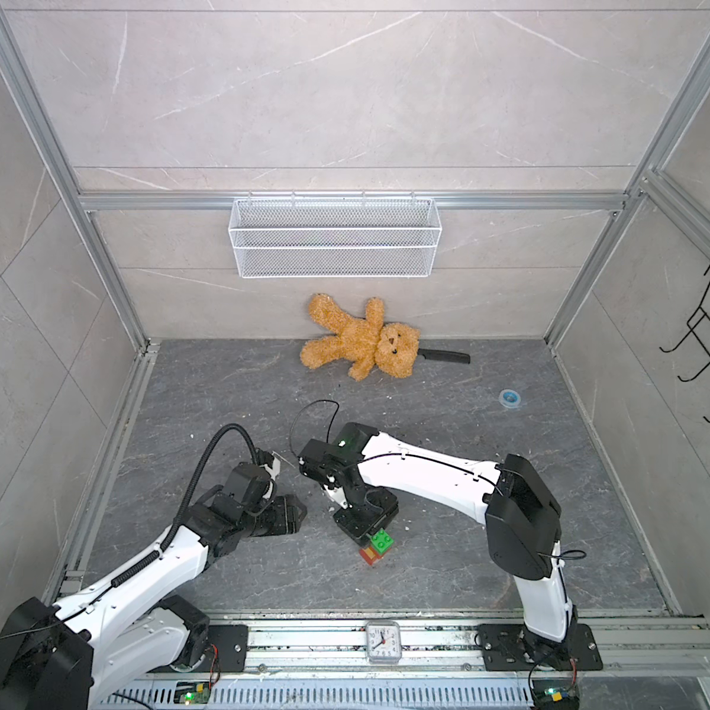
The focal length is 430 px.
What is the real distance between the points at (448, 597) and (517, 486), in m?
0.386
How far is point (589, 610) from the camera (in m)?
0.810
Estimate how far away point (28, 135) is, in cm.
80.7
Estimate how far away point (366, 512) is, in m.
0.703
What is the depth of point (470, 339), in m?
1.247
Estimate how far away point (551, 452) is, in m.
1.010
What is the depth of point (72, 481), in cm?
96.2
